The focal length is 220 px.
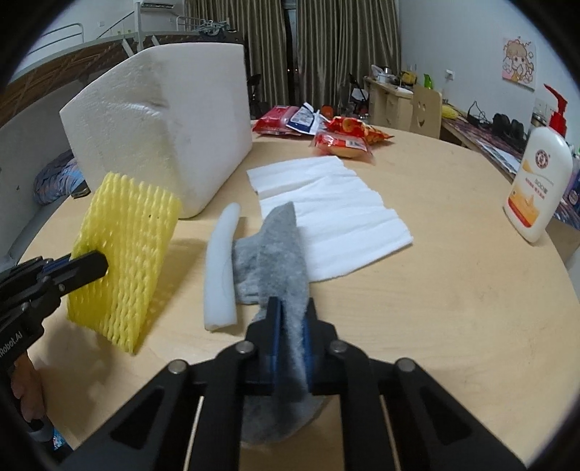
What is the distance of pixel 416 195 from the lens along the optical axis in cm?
21.0

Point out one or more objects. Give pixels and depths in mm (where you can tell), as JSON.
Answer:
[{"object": "grey sock", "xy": [279, 246], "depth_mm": 132}, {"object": "white crinkled sheet", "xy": [326, 203], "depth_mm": 194}, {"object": "white foam tube", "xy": [221, 268], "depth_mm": 134}, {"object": "net", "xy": [127, 253]}, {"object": "lotion pump bottle", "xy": [540, 181]}]

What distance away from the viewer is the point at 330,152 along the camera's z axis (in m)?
0.266

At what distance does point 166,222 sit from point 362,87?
3.430 m

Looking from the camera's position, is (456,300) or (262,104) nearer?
(456,300)

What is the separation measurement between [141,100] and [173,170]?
0.219ft

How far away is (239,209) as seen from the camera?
0.180m

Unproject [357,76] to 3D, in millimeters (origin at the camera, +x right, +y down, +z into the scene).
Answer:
(976, -2479, 2422)

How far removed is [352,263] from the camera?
0.492ft

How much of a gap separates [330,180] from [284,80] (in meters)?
3.499

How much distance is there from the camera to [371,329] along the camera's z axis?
0.118m

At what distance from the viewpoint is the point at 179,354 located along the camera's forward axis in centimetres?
11.0

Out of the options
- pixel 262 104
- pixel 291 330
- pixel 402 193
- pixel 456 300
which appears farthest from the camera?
pixel 262 104

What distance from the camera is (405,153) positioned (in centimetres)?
28.8

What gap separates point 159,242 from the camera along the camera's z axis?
12.3cm

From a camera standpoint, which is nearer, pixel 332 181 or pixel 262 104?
pixel 332 181

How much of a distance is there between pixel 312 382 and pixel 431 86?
2459mm

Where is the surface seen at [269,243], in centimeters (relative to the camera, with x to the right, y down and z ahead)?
(-1.2, -0.2, 13.4)
